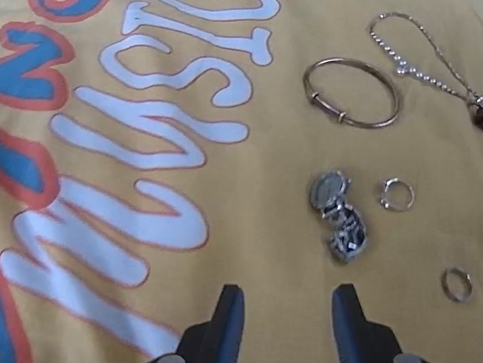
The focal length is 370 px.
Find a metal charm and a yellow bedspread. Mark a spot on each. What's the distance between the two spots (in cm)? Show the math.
Metal charm: at (328, 192), depth ≈ 19.5 cm
Yellow bedspread: at (84, 138), depth ≈ 18.1 cm
Offset in the image plane ≈ 14.0 cm
Depth offset = 19.5 − 18.1 = 1.4 cm
Total distance = √(offset in the image plane² + depth offset²) = √(14.0² + 1.4²) = 14.1 cm
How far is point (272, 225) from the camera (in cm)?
17.9
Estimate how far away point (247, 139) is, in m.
0.202
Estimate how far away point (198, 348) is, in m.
0.085
